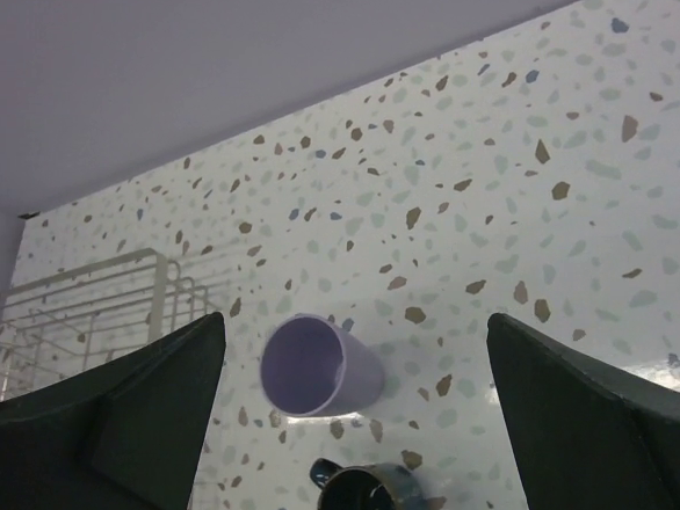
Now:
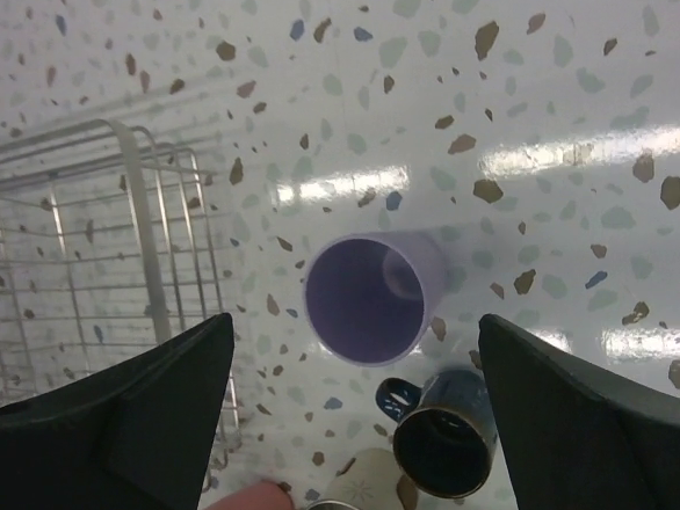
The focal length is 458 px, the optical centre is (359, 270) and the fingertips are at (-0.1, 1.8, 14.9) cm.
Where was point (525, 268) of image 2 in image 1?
[443, 373]
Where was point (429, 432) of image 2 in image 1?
out of view
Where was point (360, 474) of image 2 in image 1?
out of view
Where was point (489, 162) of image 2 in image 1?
[415, 294]
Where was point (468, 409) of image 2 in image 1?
[393, 483]
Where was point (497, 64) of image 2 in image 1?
[420, 231]
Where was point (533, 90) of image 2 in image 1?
[443, 246]
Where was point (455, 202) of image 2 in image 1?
[392, 324]
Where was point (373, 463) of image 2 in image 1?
out of view
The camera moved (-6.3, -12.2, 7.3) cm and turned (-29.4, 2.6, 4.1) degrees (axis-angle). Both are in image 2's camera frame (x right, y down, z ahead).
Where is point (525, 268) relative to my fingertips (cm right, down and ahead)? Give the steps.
Same point in image 1: (443, 373)
Lens distortion: small
With the camera's turn undone = (443, 373) rotated by (29.4, -2.6, -4.1) degrees = (421, 127)
Parallax in y = 127 − 268 = -141 px
Pixels from centre = 127 − 270 = -143 px
Depth = (focal length × move down − pixels from centre × move ahead) ÷ parallax = (458 × (-12.2) − (-143) × 7.3) ÷ (-141) = (-5587.6 − (-1043.9)) ÷ (-141) = -4543.7 ÷ (-141) = 32.2 cm
Right of the camera = (x − centre x) × depth ÷ focal length = (525 − 359) × 32.2 ÷ 458 = 11.7 cm
Down from the camera = (y − centre y) × depth ÷ focal length = (268 − 270) × 32.2 ÷ 458 = -0.1 cm
Offset = (right, down, depth) − fingertips = (11.7, -0.1, 32.2) − (-0.1, 1.8, 14.9) = (11.8, -1.9, 17.3) cm
Between the fingers? no
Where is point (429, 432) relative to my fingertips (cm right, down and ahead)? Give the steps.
Same point in image 1: out of view, so can't triangulate
Depth ≈ 33.5 cm
Right of the camera ≈ 5.2 cm
Down from the camera ≈ 12.0 cm
Offset = (right, down, depth) − fingertips = (5.2, 12.0, 33.5) − (-0.1, 1.8, 14.9) = (5.3, 10.2, 18.6) cm
Between the fingers? no
